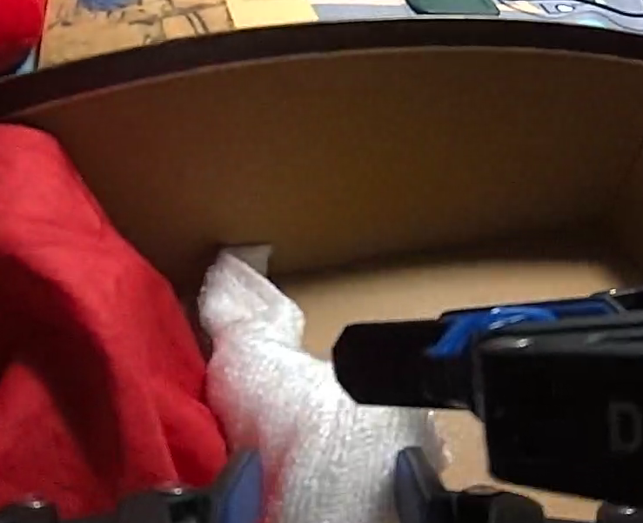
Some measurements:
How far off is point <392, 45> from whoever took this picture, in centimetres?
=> 22.8 centimetres
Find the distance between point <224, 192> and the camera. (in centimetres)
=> 24.3 centimetres
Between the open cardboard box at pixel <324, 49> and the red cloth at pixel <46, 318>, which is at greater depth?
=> the open cardboard box
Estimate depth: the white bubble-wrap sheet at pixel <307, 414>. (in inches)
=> 6.5 inches
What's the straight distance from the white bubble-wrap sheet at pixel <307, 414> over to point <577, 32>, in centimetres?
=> 19.1 centimetres
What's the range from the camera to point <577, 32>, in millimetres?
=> 243 millimetres
